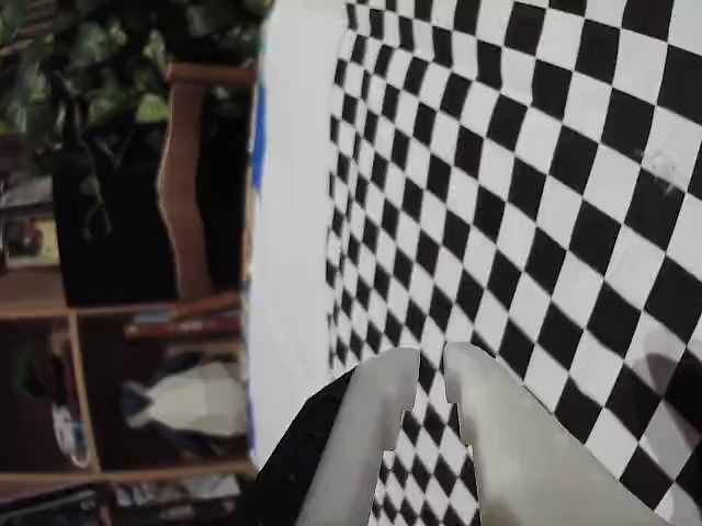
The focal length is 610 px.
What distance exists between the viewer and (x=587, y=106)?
0.610 ft

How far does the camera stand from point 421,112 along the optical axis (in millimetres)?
286

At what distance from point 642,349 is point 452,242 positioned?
11.9cm

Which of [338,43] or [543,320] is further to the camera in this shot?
[338,43]

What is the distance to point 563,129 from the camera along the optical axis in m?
0.199

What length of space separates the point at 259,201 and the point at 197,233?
250 mm

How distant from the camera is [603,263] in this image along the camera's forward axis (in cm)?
18.6

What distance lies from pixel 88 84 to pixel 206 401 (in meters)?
0.782

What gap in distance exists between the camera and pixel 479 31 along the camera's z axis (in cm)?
23.6

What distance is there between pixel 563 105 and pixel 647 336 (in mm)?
84

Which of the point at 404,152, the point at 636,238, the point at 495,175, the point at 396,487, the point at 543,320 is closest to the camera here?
the point at 636,238

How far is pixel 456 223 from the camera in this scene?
0.881 ft

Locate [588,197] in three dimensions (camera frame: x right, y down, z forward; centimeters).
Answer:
(6.4, -2.0, 19.0)

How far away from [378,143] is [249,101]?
679 mm

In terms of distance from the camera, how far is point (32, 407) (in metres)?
1.611

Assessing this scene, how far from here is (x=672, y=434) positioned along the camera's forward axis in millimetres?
159

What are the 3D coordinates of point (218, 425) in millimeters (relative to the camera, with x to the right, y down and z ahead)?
(-411, 393, 1312)

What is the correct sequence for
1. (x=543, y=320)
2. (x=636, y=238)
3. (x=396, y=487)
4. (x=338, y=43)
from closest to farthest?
(x=636, y=238) → (x=543, y=320) → (x=396, y=487) → (x=338, y=43)

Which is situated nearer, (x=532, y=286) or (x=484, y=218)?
(x=532, y=286)

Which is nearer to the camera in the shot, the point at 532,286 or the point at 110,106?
the point at 532,286

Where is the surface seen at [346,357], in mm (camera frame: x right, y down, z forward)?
(-33, 68, 410)

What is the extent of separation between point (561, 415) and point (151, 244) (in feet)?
2.587

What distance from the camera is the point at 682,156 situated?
15.1cm
